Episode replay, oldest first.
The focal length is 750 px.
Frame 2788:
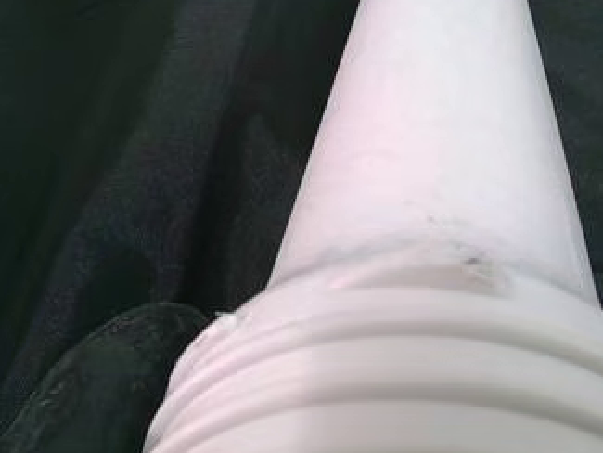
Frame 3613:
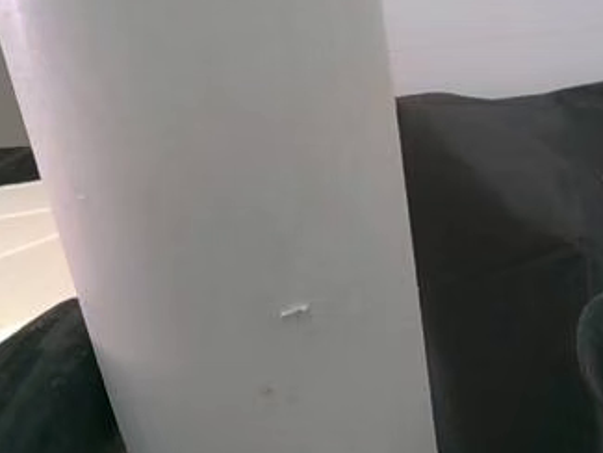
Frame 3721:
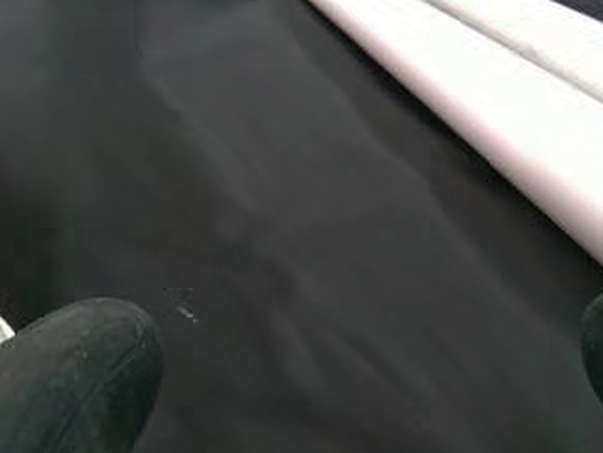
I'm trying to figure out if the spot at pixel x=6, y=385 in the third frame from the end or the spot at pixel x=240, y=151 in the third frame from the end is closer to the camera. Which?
The spot at pixel x=6, y=385 in the third frame from the end.
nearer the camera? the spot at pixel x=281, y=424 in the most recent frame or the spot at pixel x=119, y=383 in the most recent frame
The spot at pixel x=119, y=383 in the most recent frame.
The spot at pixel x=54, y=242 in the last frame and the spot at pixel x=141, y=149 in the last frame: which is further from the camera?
The spot at pixel x=141, y=149 in the last frame.
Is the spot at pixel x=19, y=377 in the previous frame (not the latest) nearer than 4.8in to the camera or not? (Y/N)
Y.
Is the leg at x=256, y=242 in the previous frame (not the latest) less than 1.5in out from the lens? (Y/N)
N.
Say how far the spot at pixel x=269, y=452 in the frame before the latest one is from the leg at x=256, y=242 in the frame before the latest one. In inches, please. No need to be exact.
About 1in.
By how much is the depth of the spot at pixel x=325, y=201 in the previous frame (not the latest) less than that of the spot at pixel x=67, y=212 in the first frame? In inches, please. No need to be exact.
3in.
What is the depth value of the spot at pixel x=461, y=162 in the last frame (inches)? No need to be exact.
About 10in.
